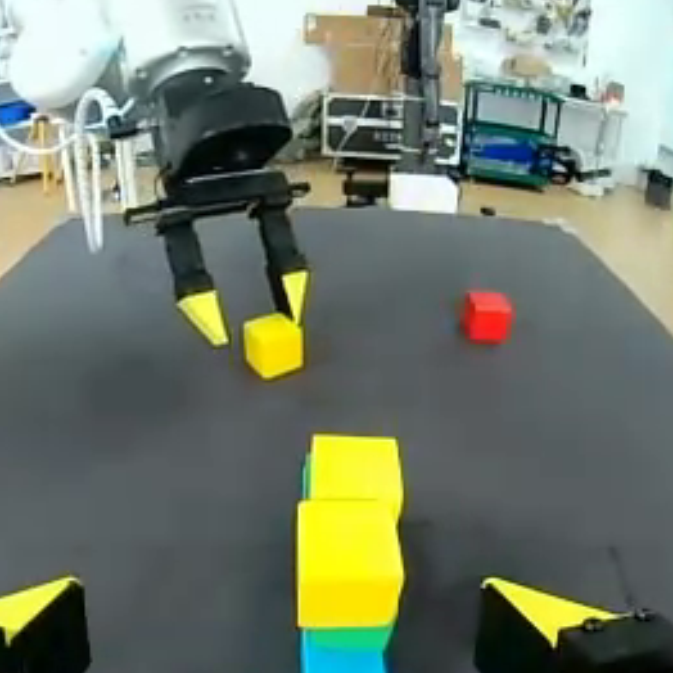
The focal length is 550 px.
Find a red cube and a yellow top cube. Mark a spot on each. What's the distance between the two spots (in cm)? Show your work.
Red cube: at (486, 314), depth ≈ 40.3 cm
Yellow top cube: at (350, 468), depth ≈ 18.1 cm
Gap across the image ≈ 15.5 cm
Depth gap = 40.3 - 18.1 = 22.2 cm
Distance = √(gap across the image² + depth gap²) = √(15.5² + 22.2²) = 27.1 cm
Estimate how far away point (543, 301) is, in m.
0.475
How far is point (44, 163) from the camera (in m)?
3.585
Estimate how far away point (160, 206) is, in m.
0.337
